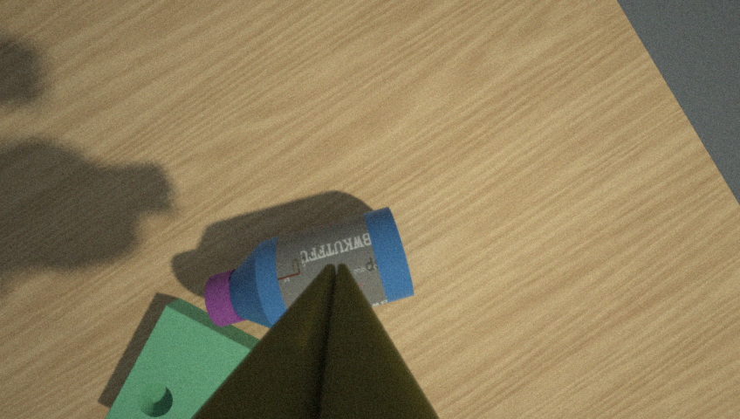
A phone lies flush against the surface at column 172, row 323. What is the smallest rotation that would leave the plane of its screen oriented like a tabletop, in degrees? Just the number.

0

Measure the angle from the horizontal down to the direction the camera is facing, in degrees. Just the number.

88

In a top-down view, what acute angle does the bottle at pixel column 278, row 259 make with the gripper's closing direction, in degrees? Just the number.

14

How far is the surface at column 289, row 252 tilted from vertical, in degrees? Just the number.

48

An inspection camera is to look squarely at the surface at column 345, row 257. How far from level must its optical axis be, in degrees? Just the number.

71

